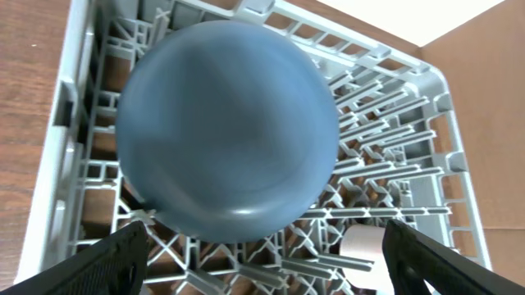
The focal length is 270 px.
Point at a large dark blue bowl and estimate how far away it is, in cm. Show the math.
Location: (228, 129)
Opposite edges: (165, 38), (288, 223)
Size in the image = sqrt((288 - 165)**2 + (223 - 38)**2) = 222 px
Physical size ~ 17.7 cm
Distance from the camera = focal length * physical size / size in the image = 270 * 17.7 / 222 = 21.5 cm
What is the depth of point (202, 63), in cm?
20.5
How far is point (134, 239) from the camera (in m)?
0.094
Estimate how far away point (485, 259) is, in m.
0.355
